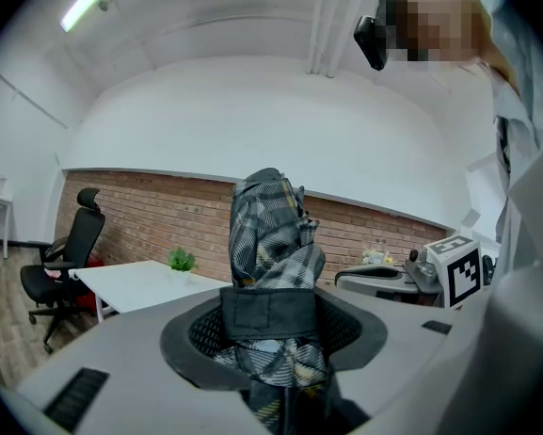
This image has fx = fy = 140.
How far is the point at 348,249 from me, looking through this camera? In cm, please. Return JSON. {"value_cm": 96.9}
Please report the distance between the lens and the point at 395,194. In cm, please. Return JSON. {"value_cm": 88.9}
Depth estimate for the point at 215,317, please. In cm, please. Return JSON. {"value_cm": 7.3}
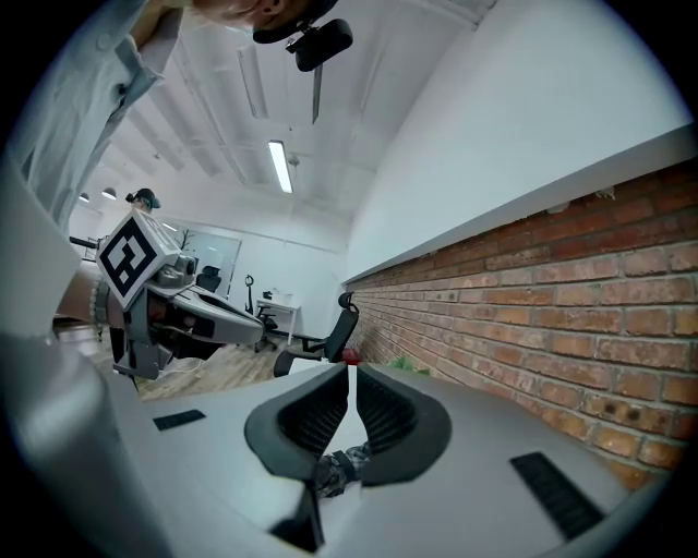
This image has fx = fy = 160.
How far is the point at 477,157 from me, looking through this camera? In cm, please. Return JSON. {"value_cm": 43.7}
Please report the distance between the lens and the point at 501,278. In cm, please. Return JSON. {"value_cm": 44.6}
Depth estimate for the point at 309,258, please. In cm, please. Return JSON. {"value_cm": 389.7}
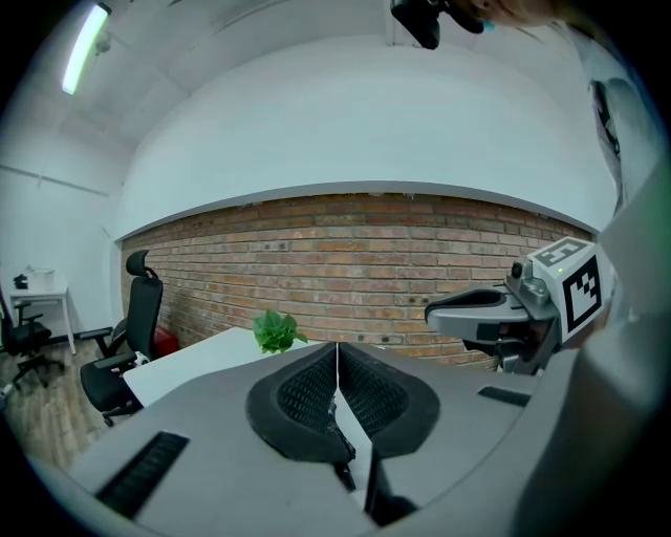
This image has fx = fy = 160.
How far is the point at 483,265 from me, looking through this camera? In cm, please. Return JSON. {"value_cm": 60.6}
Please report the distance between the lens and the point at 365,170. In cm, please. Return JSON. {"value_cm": 56.3}
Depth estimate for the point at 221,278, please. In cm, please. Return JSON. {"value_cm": 84.8}
